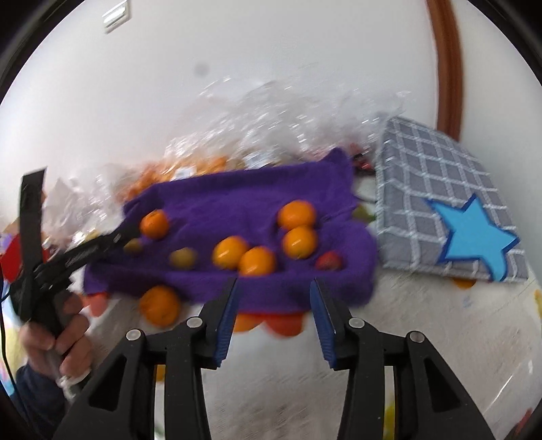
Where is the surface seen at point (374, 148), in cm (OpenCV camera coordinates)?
(15.3, -12.5, 27.8)

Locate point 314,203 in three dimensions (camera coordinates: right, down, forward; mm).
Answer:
(54, -36, 282)

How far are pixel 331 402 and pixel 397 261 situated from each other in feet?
0.454

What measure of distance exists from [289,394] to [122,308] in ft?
0.691

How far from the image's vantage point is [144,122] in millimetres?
404

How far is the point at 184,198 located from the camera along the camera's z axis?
1.124 feet

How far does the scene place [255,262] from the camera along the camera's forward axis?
186 mm

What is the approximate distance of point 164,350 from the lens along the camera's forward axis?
61mm

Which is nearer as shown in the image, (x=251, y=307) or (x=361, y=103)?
(x=251, y=307)

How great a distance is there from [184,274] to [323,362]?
0.142m

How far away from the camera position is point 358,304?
0.163 m

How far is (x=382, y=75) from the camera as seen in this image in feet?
1.105

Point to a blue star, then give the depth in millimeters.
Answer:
[450, 210], 204 millimeters

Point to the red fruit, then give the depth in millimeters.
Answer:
[327, 260], 187 millimeters

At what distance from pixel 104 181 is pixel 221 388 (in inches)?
18.83

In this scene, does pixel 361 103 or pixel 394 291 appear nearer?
pixel 394 291

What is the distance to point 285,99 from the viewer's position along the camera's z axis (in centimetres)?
33.3

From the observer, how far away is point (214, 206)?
31.4cm

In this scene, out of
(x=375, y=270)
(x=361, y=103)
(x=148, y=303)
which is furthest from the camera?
(x=361, y=103)
